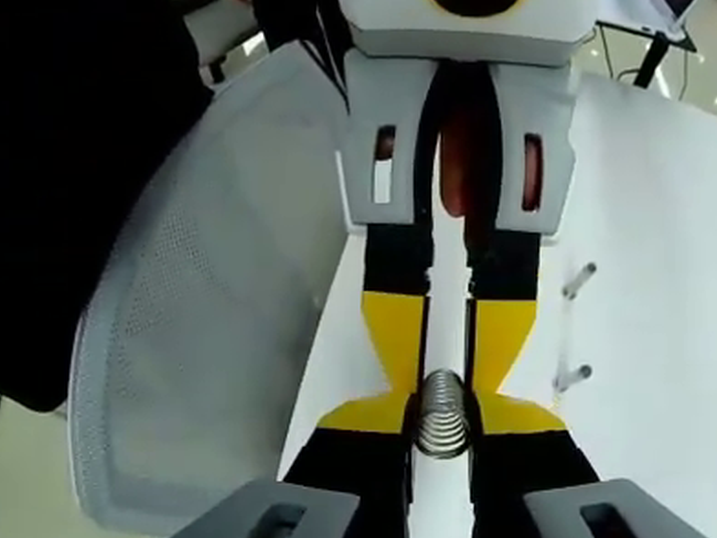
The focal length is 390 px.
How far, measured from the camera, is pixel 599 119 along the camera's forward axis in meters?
0.44

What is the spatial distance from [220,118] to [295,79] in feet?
0.28

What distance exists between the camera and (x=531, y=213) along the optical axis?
114 millimetres

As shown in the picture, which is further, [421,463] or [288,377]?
[288,377]

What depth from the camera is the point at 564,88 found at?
105 millimetres

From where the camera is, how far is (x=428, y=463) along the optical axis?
295 mm

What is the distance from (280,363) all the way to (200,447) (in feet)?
0.46

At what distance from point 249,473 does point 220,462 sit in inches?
1.40

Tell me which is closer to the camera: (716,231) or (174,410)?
(174,410)

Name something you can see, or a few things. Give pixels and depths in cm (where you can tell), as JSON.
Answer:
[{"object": "white mesh chair", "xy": [225, 308]}, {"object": "spring", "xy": [445, 405], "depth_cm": 11.1}]

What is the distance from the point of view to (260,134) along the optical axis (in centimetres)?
33.1

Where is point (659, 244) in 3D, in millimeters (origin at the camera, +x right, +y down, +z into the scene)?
(344, -20, 350)

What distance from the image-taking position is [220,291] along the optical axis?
0.34 meters

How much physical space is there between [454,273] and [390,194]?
260 mm

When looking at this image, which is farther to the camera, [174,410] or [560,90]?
[174,410]

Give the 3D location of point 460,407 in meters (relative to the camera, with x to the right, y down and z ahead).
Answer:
(0.029, 0.043, 0.110)

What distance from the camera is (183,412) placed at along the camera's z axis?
0.29 meters

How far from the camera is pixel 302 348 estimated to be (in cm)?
43.9
